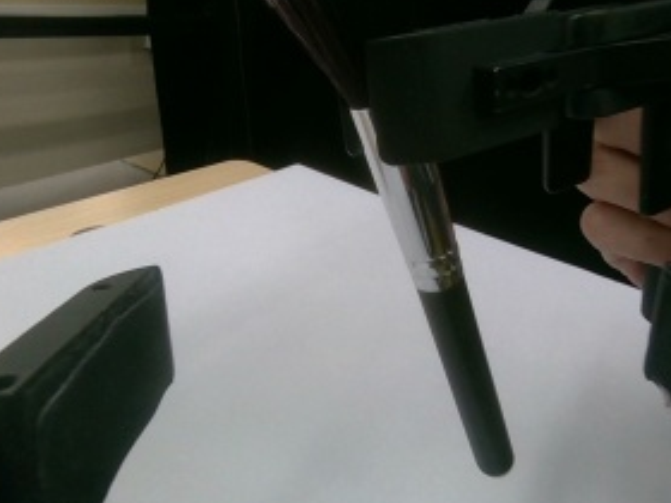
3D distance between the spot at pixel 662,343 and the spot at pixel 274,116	144.9 centimetres.
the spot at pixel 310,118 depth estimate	137.1 centimetres.
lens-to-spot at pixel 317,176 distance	61.4 centimetres.
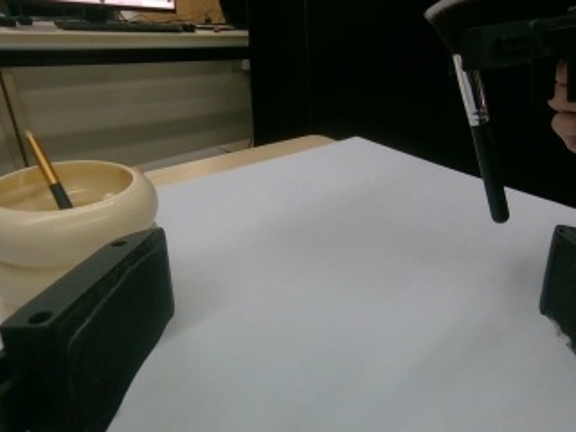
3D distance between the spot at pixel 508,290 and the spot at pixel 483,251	6.3 centimetres.
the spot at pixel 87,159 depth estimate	152.1 centimetres.
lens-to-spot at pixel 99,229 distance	23.0 centimetres.
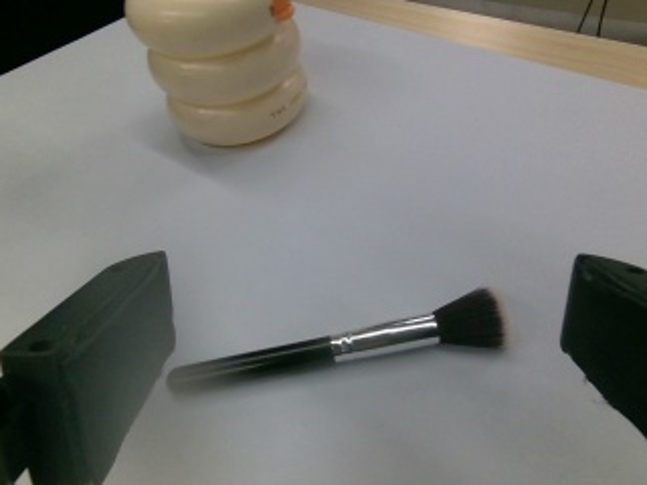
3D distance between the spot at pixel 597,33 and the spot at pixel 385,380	145.6 centimetres.
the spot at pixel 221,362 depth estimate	19.0 centimetres.
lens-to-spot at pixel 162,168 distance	30.2 centimetres.
